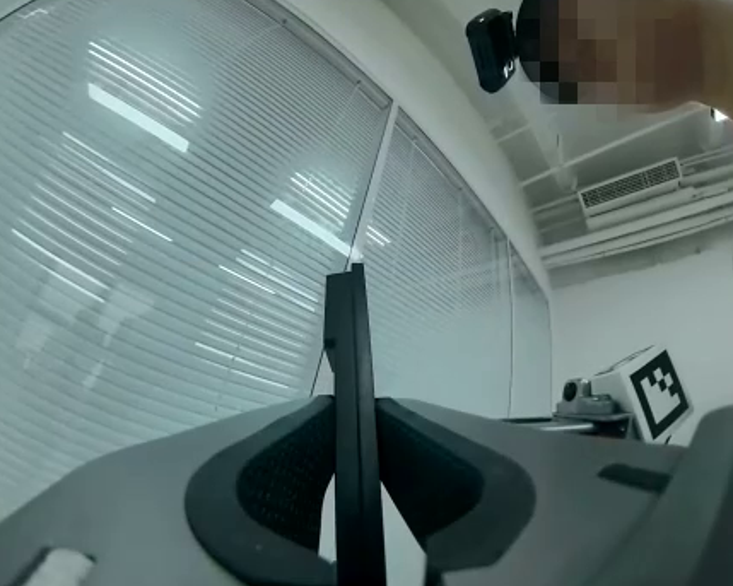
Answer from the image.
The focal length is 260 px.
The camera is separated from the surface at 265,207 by 484 millimeters.
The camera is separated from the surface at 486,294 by 1118 millimeters.
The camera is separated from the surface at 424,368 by 737 millimeters.
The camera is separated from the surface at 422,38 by 1387 millimeters.
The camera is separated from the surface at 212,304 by 394 millimeters.
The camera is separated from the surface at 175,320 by 347 millimeters.
